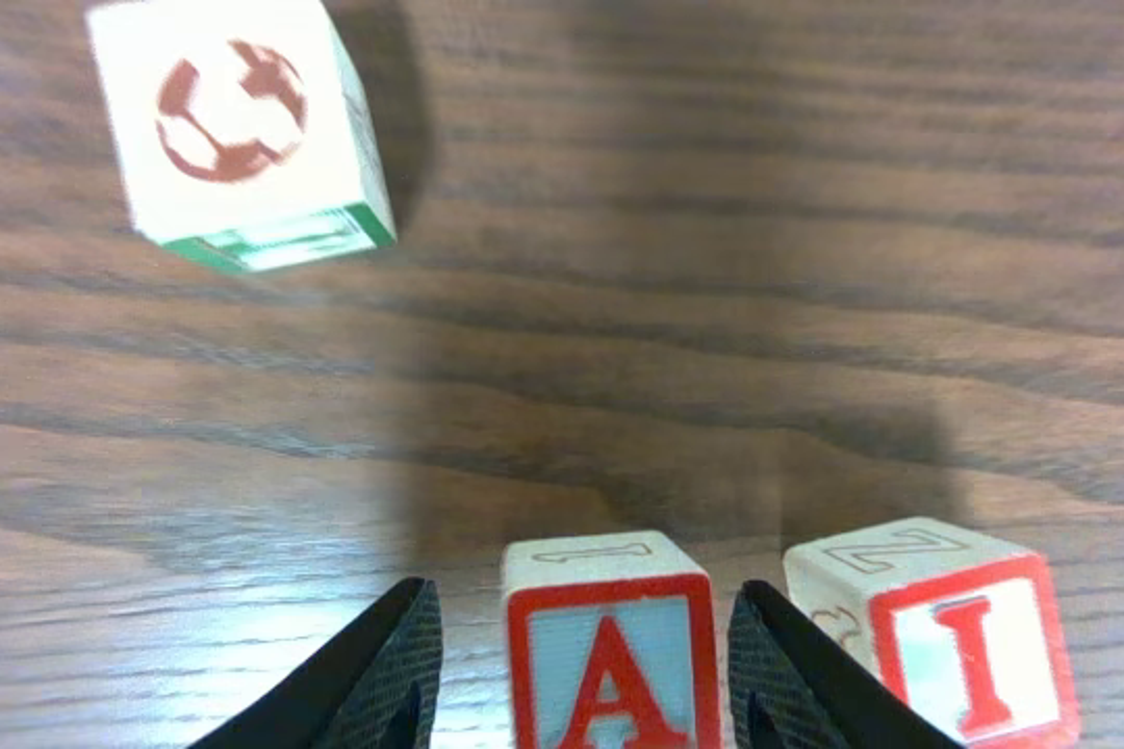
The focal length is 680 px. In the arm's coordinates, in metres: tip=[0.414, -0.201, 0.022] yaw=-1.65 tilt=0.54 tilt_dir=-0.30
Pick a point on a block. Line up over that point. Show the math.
Block: at (608, 596)
Spot straight below the gripper: (573, 614)
Offset right in the picture ≈ 0.005 m
Offset up in the picture ≈ 0.002 m
Picture right, in the arm's axes = (cos(yaw), sin(yaw)) = (cos(-1.65), sin(-1.65)) = (-0.079, -0.997)
Picture up, in the arm's axes = (-sin(yaw), cos(yaw)) = (0.997, -0.079)
Move = offset right * picture right + offset up * picture up = 0.005 * (-0.079, -0.997) + 0.002 * (0.997, -0.079) = (0.002, -0.005) m
New position = tip + move = (0.414, -0.201) + (0.002, -0.005) = (0.416, -0.206) m
Distance to move = sqrt(0.002^2 + (-0.005)^2) = 0.005 m
Already lined up (within 0.02 m)? 0.005 < 0.02, so yes
